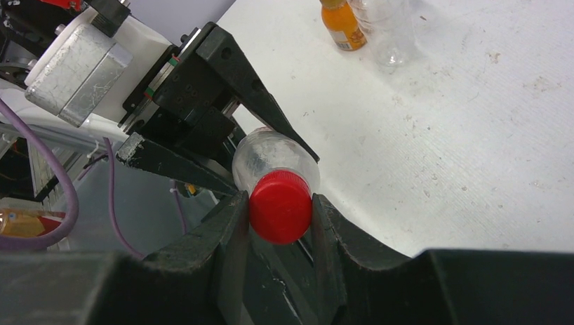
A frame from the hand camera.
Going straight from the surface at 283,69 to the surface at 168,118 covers 0.405 m.
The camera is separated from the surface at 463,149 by 0.402 m.
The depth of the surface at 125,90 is 0.178 m.
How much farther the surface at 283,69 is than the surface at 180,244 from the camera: 0.499 m.
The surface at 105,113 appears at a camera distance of 0.179 m.
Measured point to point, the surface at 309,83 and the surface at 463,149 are 0.271 m apart.
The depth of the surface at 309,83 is 0.545 m.
